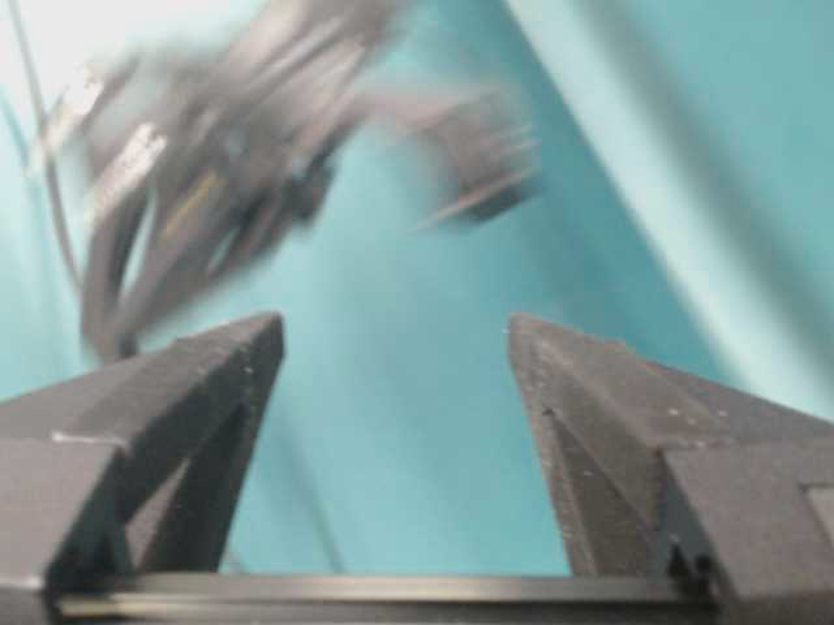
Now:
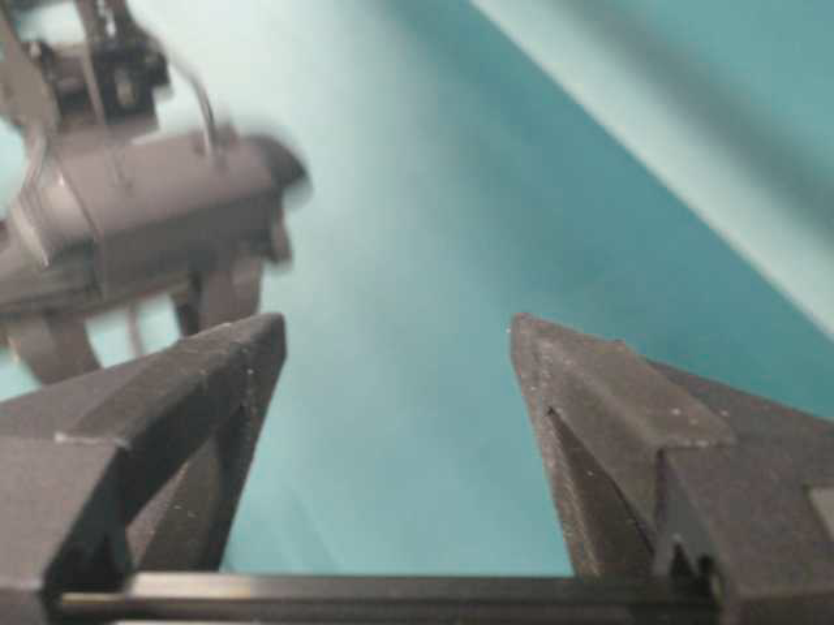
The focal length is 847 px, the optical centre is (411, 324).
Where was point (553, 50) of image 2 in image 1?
[569, 60]
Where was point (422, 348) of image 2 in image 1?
[403, 335]
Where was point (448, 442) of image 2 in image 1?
[417, 436]
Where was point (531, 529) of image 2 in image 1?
[485, 537]
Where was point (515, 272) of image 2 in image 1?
[502, 277]
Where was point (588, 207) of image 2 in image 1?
[580, 226]
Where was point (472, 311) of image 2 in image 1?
[456, 308]
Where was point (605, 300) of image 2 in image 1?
[583, 322]
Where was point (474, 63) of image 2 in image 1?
[491, 54]
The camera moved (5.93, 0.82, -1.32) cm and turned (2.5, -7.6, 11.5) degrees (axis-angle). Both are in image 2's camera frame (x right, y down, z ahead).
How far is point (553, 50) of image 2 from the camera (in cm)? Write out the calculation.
Match in image 1: (569, 60)
Lens distortion: small
Without the rotation = (569, 60) rotated by (-2.5, 7.6, -11.5) degrees = (631, 55)
Shift in x = 631 - 553 = 78 px
Pixels from centre = 631 - 411 = 220 px
Depth = (focal length * move right - pixels from centre * move ahead) / shift = (847 * 5.93 - 220 * (-1.32)) / 78 = (5022.71 - (-290.4)) / 78 = 5313.11 / 78 = 68.1 cm
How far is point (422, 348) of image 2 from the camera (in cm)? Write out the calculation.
Match in image 1: (403, 335)
Lens distortion: small
Without the rotation = (403, 335) rotated by (-2.5, 7.6, -11.5) degrees = (521, 362)
Shift in x = 521 - 422 = 99 px
Pixels from centre = 521 - 411 = 110 px
Depth = (focal length * move right - pixels from centre * move ahead) / shift = (847 * 5.93 - 110 * (-1.32)) / 99 = (5022.71 - (-145.2)) / 99 = 5167.91 / 99 = 52.2 cm
